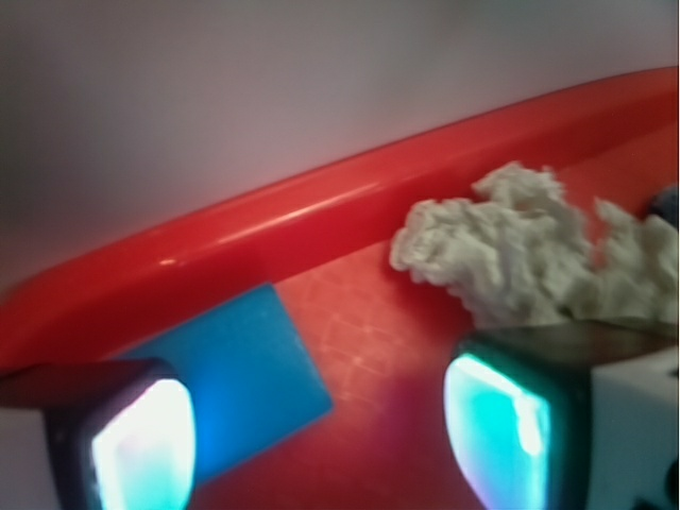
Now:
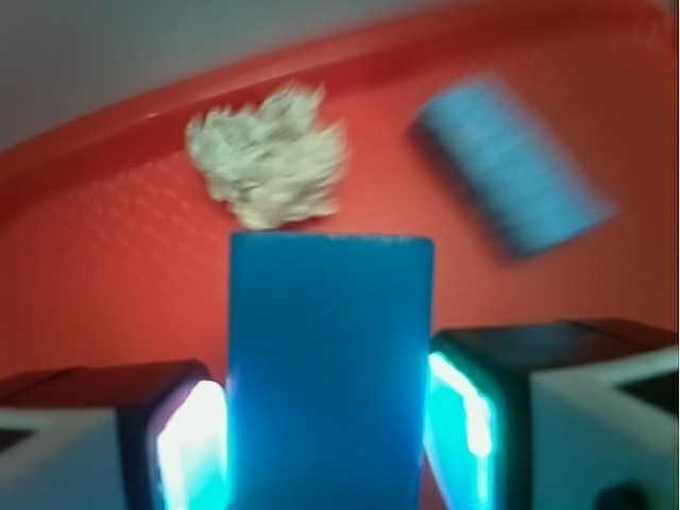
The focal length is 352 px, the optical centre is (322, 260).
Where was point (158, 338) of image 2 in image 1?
out of view
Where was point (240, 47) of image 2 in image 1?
[492, 91]
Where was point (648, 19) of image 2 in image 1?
out of view
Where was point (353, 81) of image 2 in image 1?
[592, 141]
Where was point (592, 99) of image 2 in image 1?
out of view
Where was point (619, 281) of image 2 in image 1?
out of view
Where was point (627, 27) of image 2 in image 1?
out of view
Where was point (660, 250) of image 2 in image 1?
out of view
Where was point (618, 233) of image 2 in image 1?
out of view
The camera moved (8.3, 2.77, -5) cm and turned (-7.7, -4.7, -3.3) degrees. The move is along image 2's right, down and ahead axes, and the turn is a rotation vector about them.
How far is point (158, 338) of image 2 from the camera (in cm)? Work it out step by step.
Match in image 1: out of view, so can't triangulate
Depth ≈ 12.8 cm
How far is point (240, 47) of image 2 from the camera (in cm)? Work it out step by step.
Match in image 1: (492, 91)
Lens distortion: too large to triangulate
Depth ≈ 12.6 cm
